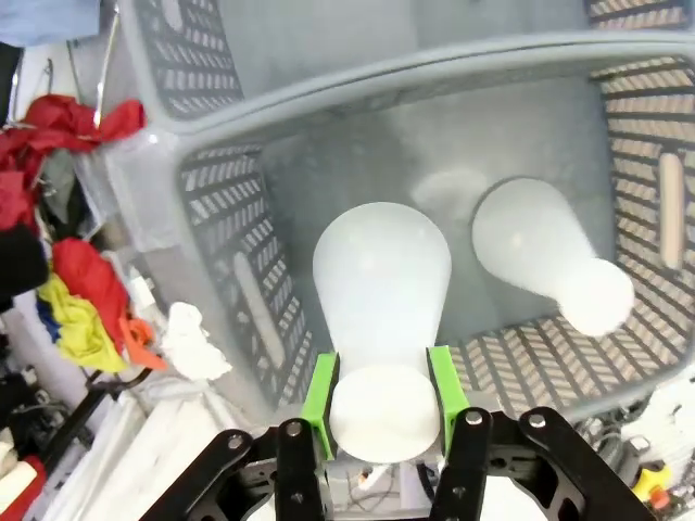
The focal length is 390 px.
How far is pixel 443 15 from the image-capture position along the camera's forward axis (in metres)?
0.240

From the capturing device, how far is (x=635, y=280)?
0.272 metres

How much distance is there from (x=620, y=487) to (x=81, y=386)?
211.1 cm

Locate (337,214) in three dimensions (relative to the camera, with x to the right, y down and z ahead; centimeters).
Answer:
(-1.0, -4.0, 30.2)

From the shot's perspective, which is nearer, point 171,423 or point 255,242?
point 255,242

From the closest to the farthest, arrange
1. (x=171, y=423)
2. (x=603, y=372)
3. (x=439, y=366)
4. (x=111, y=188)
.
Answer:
(x=439, y=366), (x=603, y=372), (x=111, y=188), (x=171, y=423)

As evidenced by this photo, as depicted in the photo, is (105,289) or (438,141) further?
(105,289)

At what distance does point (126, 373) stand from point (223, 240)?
4.630 feet

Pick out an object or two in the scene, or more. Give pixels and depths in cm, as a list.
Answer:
- flask (380, 282): 18.0 cm

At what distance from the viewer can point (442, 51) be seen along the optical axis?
0.146m

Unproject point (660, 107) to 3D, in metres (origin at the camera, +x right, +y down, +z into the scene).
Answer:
(0.203, -0.104, 0.184)

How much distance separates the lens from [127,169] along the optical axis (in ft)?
3.859

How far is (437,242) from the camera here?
0.220 meters

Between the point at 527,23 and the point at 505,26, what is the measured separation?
0.75 inches

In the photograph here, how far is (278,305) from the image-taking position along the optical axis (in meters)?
0.282

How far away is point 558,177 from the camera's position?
280 millimetres

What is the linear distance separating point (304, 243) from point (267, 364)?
10.6 cm

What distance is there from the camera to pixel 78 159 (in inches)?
43.10
